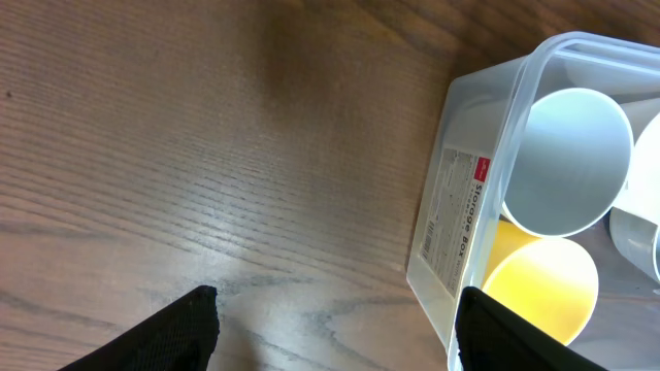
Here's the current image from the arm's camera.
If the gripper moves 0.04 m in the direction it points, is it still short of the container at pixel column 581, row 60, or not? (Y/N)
Y
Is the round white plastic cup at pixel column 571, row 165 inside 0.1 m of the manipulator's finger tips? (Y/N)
N
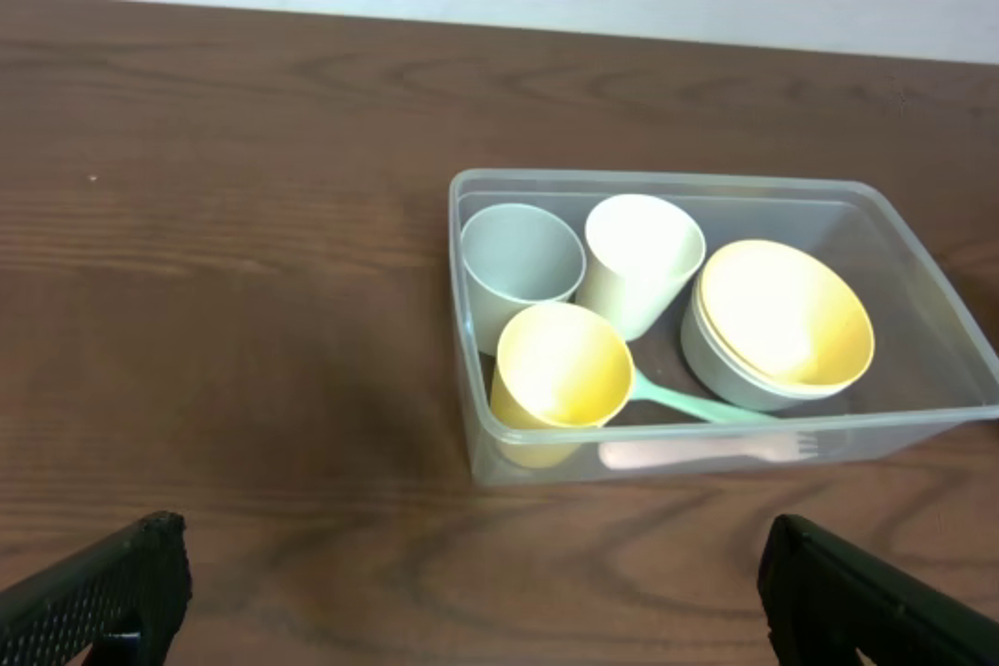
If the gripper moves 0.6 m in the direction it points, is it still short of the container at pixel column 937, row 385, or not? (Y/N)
N
